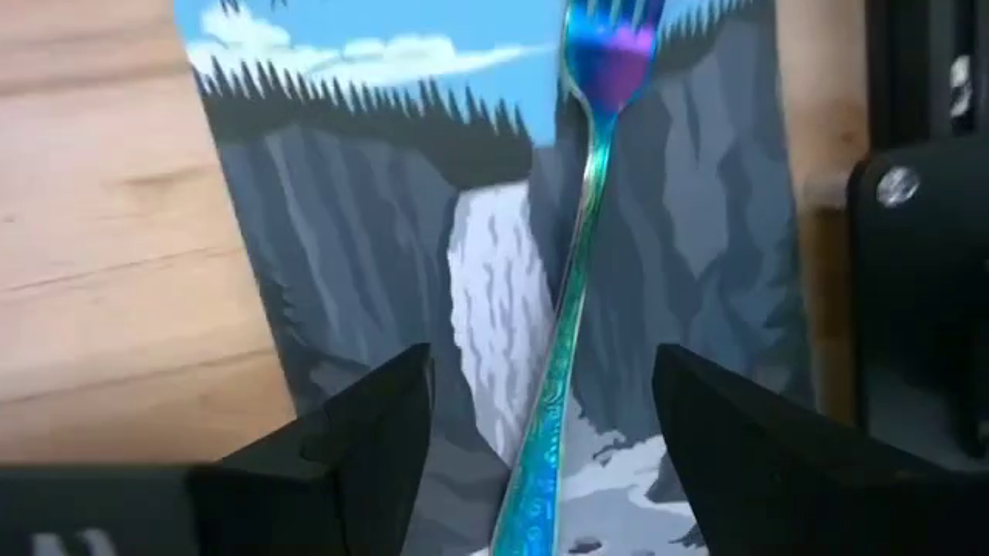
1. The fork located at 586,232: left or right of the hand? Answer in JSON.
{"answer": "right"}
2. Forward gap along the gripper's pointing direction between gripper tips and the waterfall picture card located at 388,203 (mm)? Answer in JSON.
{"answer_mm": 36}
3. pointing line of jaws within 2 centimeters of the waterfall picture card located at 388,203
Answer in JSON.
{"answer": false}
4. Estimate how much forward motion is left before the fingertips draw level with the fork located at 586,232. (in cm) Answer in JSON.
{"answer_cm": 4.0}
